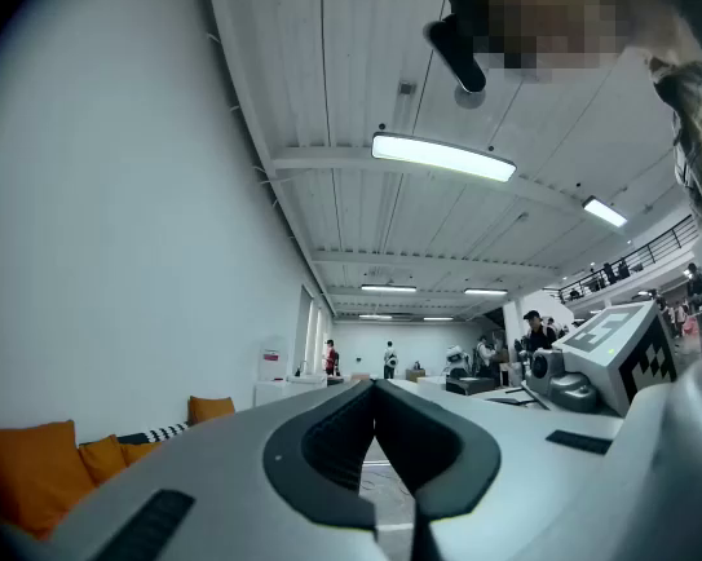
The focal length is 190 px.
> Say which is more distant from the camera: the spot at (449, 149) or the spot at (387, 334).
That's the spot at (387, 334).
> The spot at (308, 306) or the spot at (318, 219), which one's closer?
The closer one is the spot at (318, 219).
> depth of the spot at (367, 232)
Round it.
Somewhere near 2.6 m.
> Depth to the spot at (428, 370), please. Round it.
That's 5.0 m.
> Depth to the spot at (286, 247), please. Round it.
It's 2.5 m away.
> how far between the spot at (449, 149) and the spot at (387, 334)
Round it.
~5.0 m
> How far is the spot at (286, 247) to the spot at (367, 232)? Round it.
Estimated: 1.1 m.
